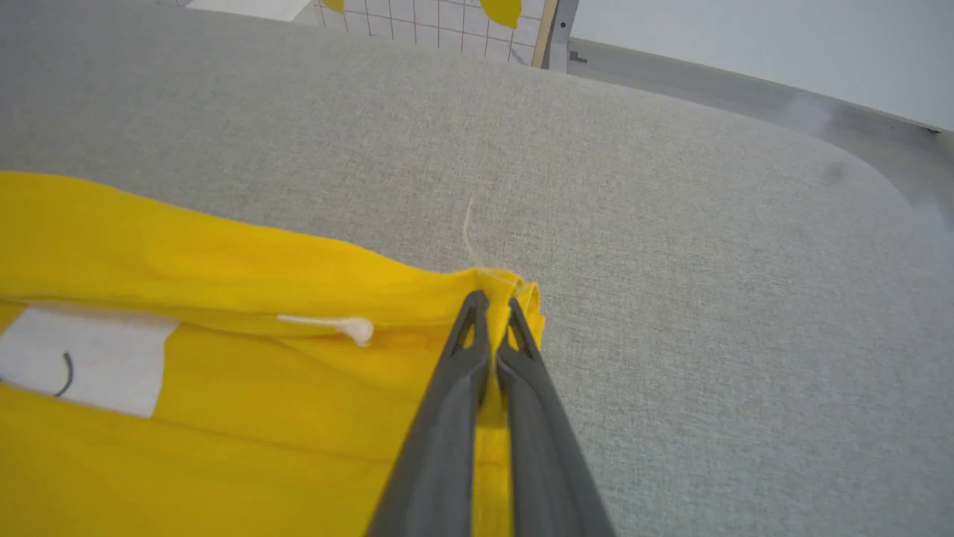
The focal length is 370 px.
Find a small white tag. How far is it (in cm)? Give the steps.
Position in the image: (114, 341)
Opposite edges: (73, 401), (93, 313)
Size in the image = √((93 − 73)² + (401 − 313)²) = 90 px
True size ≈ 3.5 cm
Depth = focal length × true size / size in the image = 370 × 3.5 / 90 = 14.4 cm
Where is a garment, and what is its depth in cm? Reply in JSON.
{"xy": [256, 453], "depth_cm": 12.6}
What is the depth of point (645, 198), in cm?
21.7
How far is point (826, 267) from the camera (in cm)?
21.0
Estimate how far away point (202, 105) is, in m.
0.217
